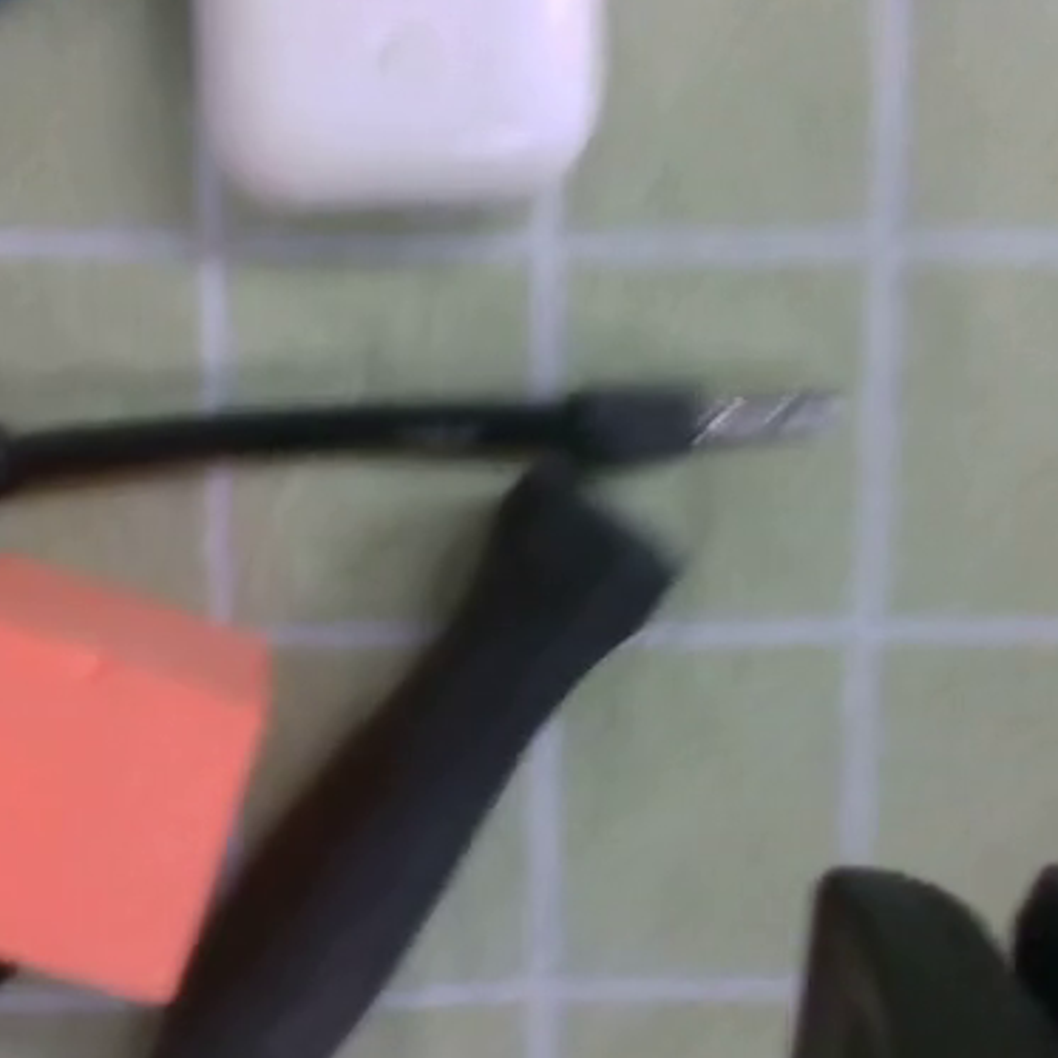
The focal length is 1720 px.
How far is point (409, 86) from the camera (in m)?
0.182
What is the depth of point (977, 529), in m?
0.210
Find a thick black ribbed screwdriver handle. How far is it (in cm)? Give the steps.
Pixel: (319, 923)
Endpoints: (309, 787), (443, 883)
Apparent size = √((443 − 309)² + (883 − 787)²) = 165 px
Actual size ≈ 2.0 cm
Distance = focal length × actual size ÷ apparent size = 1720 × 2.0 ÷ 165 = 20.8 cm
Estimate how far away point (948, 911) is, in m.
0.106
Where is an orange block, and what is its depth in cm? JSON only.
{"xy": [86, 719], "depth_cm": 17.4}
